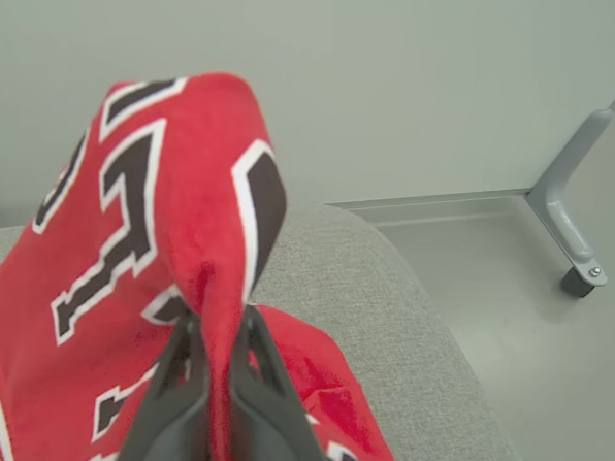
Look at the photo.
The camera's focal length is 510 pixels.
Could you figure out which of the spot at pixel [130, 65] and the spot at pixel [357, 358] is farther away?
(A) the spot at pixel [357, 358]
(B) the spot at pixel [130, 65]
B
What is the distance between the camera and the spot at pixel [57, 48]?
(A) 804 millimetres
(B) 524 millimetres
B
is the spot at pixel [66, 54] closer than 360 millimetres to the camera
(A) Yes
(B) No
B
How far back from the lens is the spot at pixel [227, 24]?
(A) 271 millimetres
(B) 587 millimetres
B
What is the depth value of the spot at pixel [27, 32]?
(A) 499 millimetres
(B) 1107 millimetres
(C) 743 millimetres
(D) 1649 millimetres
A
